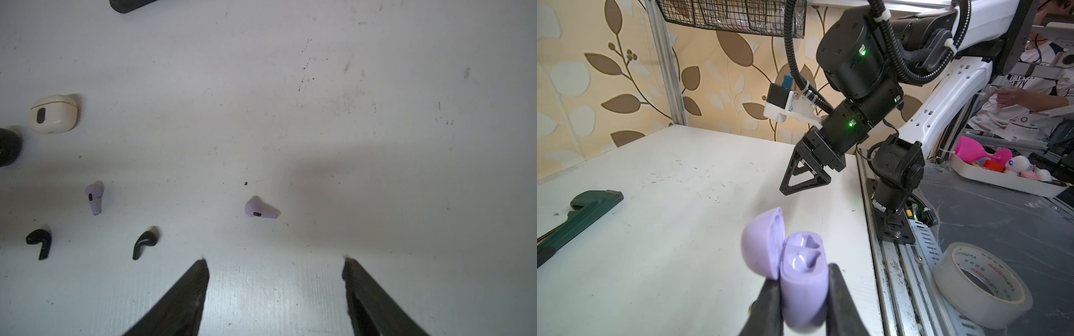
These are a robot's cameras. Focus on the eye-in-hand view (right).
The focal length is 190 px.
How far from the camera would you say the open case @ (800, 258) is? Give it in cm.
I'd estimate 8.2 cm.
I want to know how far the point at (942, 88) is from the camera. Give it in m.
The camera is 0.343 m from the point at (942, 88).
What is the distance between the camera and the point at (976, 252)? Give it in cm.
It's roughly 30.0 cm from the lens.
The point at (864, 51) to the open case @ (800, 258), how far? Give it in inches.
Approximately 7.2 in.
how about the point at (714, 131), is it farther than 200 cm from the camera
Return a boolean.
false
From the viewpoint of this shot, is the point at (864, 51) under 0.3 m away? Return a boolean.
true
